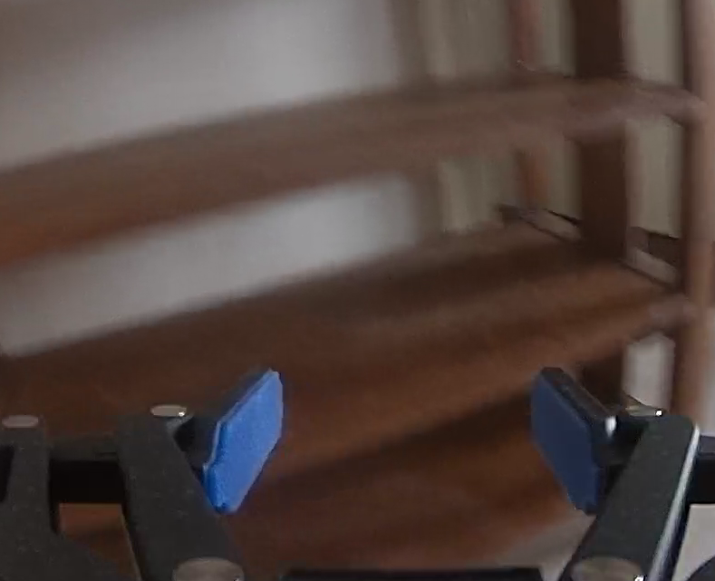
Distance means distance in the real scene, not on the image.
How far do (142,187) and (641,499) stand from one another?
1.237ft

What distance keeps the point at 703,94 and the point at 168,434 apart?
0.551 meters

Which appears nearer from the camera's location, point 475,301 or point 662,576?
point 662,576

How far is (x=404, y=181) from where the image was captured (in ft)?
2.399

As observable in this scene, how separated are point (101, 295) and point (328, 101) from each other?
0.292 metres

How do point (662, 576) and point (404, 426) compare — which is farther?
point (404, 426)

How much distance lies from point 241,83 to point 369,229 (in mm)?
212

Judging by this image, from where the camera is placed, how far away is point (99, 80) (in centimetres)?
56.0

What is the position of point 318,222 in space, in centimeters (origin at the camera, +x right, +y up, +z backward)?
(-4.1, 7.0, -70.1)

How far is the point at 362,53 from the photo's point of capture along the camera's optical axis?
653 millimetres

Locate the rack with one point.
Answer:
(260,146)

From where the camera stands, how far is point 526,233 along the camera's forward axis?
0.758m

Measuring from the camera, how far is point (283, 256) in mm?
696

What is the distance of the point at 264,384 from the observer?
0.428 ft

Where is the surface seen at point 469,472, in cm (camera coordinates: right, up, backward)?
(11.5, -19.4, -68.7)

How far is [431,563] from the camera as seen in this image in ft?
1.895

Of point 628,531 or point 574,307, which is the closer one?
point 628,531

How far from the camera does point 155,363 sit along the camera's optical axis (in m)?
0.576
